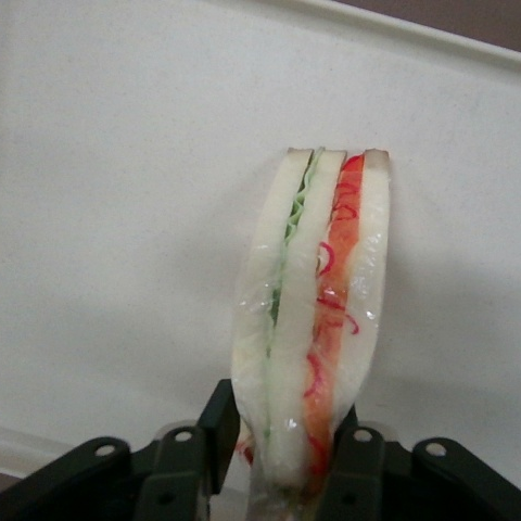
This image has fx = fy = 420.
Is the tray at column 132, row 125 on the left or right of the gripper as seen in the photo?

Left

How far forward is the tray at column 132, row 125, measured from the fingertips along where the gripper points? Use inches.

2.1 inches

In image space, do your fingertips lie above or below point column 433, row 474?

Above

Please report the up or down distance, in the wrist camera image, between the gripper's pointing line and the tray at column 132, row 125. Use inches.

Up by 4.4 inches

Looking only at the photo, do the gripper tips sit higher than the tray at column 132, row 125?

No

